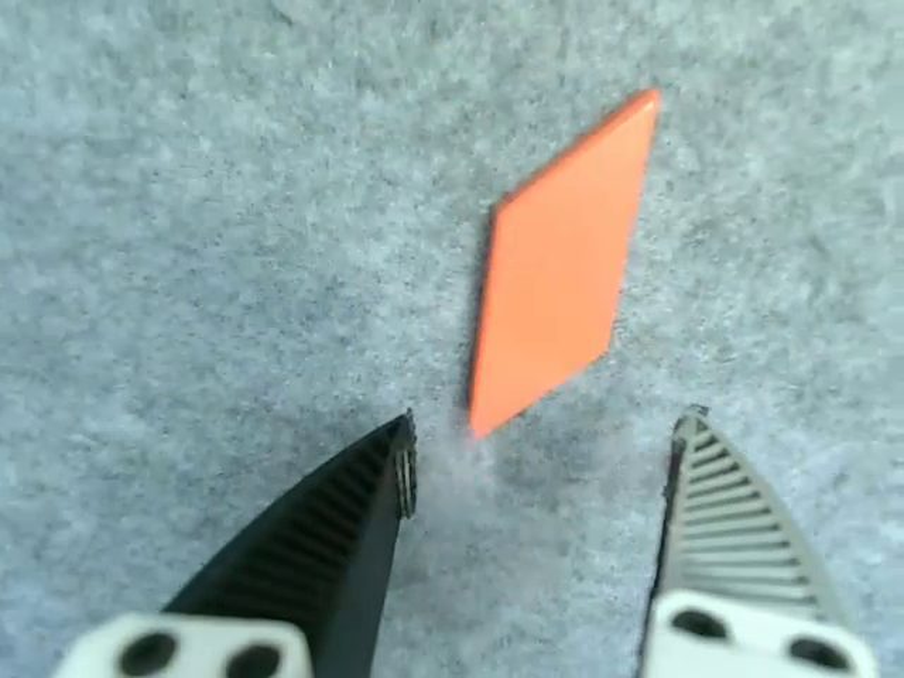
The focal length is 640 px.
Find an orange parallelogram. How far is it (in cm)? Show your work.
Position in the image: (562, 229)
Opposite edges: (491, 248), (622, 275)
Apparent size = √((622 - 491)² + (275 - 248)²) = 134 px
Physical size ≈ 2.7 cm
Depth = focal length · physical size / apparent size = 640 · 2.7 / 134 = 12.9 cm
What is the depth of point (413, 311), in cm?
13.1
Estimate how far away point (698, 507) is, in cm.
9.2
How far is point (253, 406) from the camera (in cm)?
13.9
